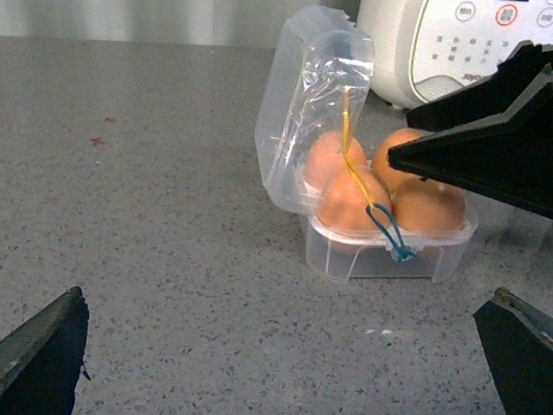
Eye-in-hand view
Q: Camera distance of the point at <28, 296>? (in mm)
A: 246
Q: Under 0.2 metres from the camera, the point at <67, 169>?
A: no
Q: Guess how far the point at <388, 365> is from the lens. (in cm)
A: 23.3
